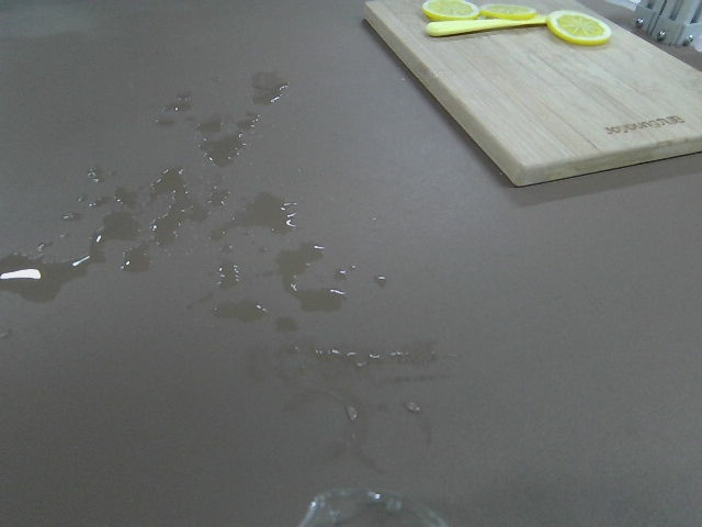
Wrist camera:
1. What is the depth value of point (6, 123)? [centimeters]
39.4 centimeters.
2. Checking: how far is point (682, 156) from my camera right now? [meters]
0.381 meters.
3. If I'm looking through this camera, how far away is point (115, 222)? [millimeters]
315 millimeters.
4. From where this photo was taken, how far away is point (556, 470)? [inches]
8.3 inches.
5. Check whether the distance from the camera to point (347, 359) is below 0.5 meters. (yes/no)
Yes.
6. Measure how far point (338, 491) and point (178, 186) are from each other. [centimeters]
22.9 centimeters.
